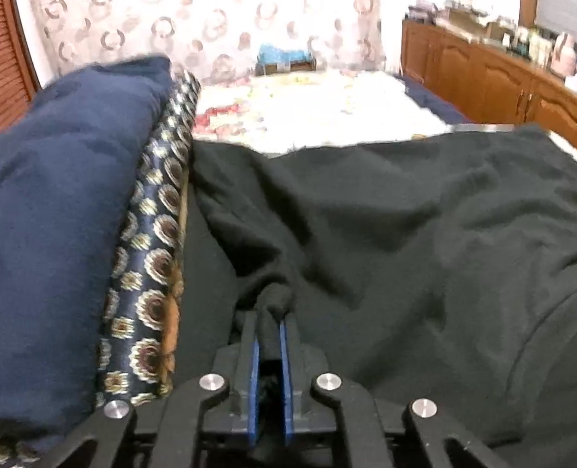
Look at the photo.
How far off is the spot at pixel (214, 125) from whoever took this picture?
Approx. 36.9 in
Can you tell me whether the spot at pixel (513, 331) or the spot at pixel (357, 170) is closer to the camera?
The spot at pixel (513, 331)
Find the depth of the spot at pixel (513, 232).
Approx. 7.4 in
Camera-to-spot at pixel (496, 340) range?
Approx. 5.3 in
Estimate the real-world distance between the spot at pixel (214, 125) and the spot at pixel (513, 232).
Approx. 36.2 in
